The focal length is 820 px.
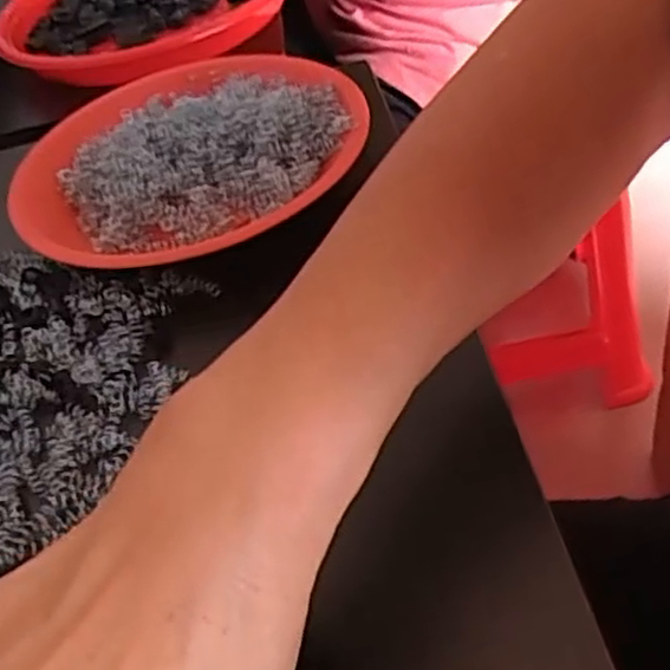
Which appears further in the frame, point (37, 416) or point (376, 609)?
point (37, 416)

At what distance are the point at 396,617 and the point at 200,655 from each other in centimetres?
12.2

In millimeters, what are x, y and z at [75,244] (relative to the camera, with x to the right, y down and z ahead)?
(-132, -46, 420)

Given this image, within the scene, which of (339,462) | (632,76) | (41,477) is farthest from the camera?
(41,477)

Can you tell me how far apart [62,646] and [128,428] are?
16.0 cm

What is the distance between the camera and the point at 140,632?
0.602 feet

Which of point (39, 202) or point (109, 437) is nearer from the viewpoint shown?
point (109, 437)

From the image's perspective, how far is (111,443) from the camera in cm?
33.6

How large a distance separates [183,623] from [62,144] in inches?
14.72

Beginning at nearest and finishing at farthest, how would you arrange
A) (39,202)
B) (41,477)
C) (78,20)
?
1. (41,477)
2. (39,202)
3. (78,20)

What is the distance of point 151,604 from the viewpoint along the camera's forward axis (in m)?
0.187

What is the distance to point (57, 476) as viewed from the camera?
12.94 inches

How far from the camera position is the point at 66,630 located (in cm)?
18.8

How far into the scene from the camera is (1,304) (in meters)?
0.413

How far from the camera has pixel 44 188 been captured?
463mm

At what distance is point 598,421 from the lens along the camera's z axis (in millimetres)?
1237

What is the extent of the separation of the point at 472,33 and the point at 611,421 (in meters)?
0.649

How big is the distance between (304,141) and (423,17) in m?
0.493

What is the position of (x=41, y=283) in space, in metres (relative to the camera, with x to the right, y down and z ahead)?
(-0.148, -0.026, 0.418)

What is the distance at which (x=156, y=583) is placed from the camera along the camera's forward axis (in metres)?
0.190

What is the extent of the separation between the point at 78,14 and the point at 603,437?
94.0 cm

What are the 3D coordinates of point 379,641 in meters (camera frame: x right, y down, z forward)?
(0.016, 0.109, 0.288)

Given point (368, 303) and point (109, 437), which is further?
point (109, 437)
